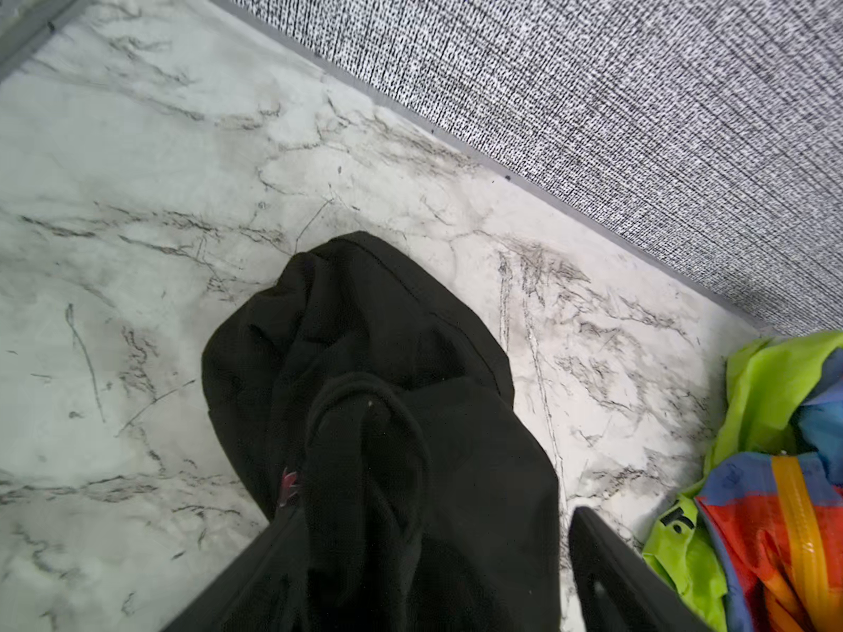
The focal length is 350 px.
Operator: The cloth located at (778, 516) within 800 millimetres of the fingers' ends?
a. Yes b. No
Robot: a
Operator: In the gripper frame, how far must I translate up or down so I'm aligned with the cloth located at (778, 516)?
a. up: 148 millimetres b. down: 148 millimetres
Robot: b
